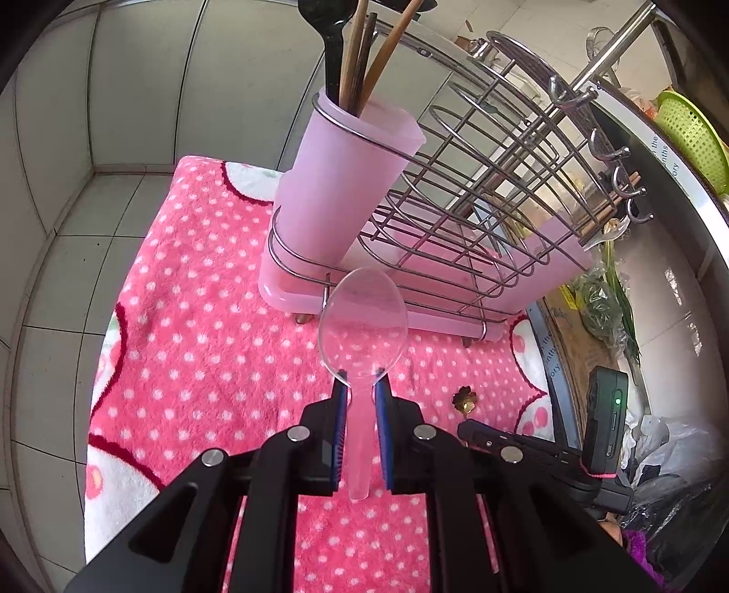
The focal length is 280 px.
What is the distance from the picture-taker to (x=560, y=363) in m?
0.388

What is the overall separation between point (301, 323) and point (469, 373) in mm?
187

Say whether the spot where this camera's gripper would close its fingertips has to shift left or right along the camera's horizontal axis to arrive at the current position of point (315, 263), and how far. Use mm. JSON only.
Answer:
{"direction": "left", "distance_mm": 31}

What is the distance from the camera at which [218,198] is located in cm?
23.9

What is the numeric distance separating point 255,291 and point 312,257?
0.222 ft

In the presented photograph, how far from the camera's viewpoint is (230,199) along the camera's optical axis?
0.807ft

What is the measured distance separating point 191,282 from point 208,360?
2.64 inches

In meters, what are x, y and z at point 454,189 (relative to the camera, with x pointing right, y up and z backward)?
(0.418, 0.539, -1.137)

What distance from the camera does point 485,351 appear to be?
31.9 centimetres

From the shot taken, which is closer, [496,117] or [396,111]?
[396,111]

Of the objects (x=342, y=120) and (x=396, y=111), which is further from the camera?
(x=396, y=111)

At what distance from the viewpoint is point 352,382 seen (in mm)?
127

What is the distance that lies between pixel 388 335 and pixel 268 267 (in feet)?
0.371

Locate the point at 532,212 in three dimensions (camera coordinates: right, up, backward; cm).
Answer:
(33.6, 19.0, -45.4)

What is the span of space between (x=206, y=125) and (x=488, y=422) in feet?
3.426

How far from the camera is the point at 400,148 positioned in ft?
0.380

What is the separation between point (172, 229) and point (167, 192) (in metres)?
0.839

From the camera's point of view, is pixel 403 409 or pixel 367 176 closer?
pixel 403 409

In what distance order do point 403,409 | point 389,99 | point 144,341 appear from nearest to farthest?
1. point 403,409
2. point 144,341
3. point 389,99

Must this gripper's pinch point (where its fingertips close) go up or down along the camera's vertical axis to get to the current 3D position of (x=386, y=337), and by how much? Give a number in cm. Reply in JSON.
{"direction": "up", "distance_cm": 2.1}

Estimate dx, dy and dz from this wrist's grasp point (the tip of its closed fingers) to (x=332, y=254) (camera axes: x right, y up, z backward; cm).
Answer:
(-2.0, 7.3, -6.1)

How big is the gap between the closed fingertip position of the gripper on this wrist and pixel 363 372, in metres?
0.005

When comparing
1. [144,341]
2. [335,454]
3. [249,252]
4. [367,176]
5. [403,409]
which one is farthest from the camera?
[249,252]

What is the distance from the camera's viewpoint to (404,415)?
0.094 m

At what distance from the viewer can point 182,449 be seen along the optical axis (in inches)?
5.49

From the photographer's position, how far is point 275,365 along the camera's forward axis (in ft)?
0.665

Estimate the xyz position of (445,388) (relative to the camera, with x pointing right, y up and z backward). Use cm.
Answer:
(8.3, -7.9, -26.3)
